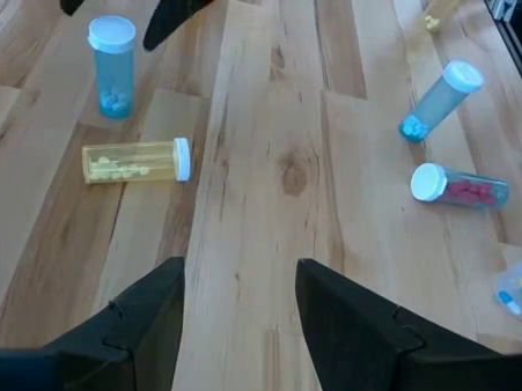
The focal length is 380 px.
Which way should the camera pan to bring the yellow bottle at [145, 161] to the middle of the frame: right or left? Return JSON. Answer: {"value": "left"}
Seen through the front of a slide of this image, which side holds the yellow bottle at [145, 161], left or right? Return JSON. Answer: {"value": "left"}
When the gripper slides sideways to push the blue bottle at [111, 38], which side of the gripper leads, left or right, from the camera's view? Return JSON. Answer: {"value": "left"}
